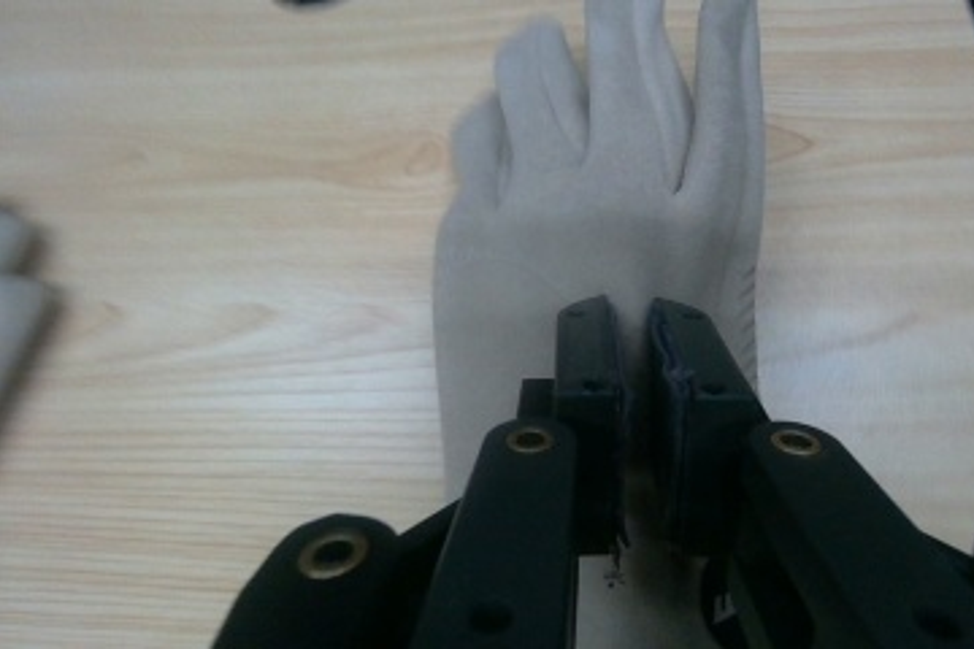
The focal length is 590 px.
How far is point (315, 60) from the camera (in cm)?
22.4
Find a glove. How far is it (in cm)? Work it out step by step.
Position in the image: (607, 204)
Edge pixels: (436, 247), (756, 247)
Size in pixels = 756 − 436 = 320 px
True size ≈ 8.8 cm
Depth = focal length × true size / size in pixels = 590 × 8.8 / 320 = 16.2 cm
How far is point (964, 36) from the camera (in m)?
0.20
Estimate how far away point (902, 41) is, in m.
0.20
